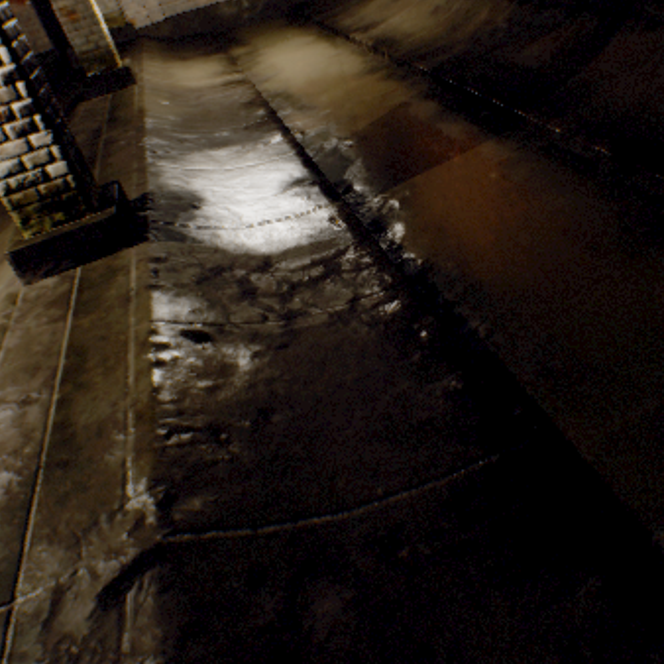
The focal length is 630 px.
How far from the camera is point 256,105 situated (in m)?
6.94

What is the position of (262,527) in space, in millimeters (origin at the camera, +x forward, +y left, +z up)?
(2217, 213, -611)

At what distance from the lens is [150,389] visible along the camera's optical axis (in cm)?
270

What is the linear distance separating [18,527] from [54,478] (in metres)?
0.19

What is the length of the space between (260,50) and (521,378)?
356 inches

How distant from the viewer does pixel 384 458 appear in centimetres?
246

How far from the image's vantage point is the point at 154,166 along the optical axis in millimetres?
5096

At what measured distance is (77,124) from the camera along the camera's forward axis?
6.86 m

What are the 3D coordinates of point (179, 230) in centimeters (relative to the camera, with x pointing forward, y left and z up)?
(411, 97, 68)

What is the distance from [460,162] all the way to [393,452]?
2.89 m

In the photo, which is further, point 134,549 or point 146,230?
point 146,230

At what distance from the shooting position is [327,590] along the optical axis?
204 centimetres

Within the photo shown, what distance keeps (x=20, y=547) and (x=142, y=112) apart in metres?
5.32

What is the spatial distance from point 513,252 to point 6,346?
8.84 ft

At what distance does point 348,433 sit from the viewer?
8.52ft

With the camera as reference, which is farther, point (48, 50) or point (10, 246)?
point (48, 50)

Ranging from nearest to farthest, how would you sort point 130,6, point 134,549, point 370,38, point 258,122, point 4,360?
1. point 134,549
2. point 4,360
3. point 258,122
4. point 370,38
5. point 130,6

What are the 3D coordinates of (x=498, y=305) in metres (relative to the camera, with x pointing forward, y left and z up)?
(3.21, -0.87, 0.15)

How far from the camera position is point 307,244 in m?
3.98

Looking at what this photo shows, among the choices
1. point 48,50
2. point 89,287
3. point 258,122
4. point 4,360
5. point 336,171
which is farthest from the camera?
point 48,50

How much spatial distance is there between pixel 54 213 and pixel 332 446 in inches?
90.7

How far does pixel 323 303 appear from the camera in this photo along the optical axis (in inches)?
134

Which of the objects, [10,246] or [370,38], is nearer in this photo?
[10,246]
